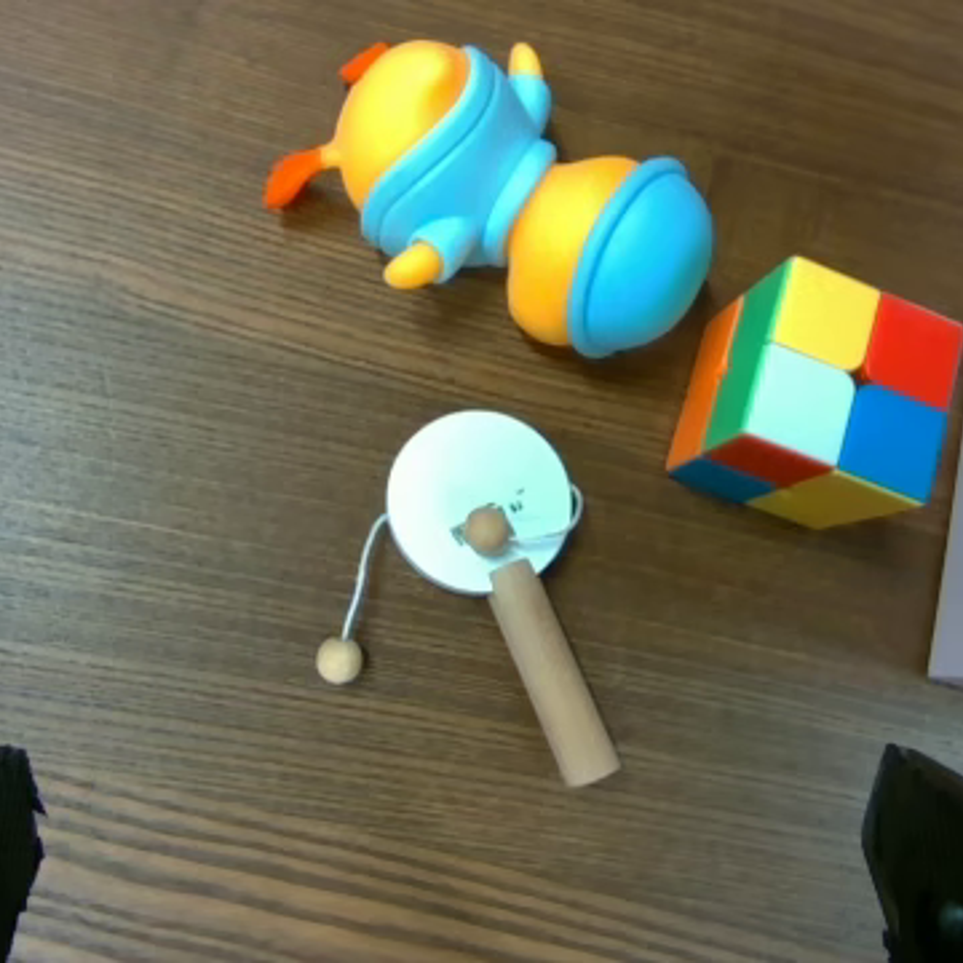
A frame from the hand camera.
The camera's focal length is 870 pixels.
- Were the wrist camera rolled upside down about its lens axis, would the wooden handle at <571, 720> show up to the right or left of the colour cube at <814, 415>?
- right
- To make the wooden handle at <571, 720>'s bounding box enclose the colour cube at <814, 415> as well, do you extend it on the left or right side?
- right
